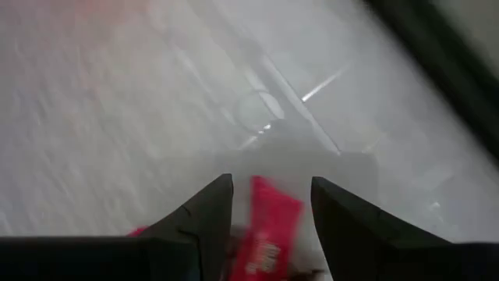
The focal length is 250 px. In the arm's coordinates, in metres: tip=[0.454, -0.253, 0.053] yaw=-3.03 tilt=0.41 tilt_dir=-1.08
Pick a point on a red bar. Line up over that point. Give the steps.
Red bar: at (268, 226)
Spot straight below the gripper: (279, 171)
Gap right in the image ≈ -0.006 m
Gap up in the image ≈ -0.032 m
Image right, in the arm's axes = (cos(yaw), sin(yaw)) = (cos(-3.03), sin(-3.03)) = (-0.994, -0.111)
Image up, in the arm's axes = (-sin(yaw), cos(yaw)) = (0.111, -0.994)
Move = gap right * image right + gap up * image up = -0.006 * (-0.994, -0.111) + (-0.032) * (0.111, -0.994) = (0.002, 0.032) m
Goal = tip + move = (0.454, -0.253) + (0.002, 0.032) = (0.456, -0.221) m
Length of the move = sqrt(0.002^2 + 0.032^2) = 0.032 m
Lined up to begin with (within 0.02 m)? 0.032 >= 0.02, so no
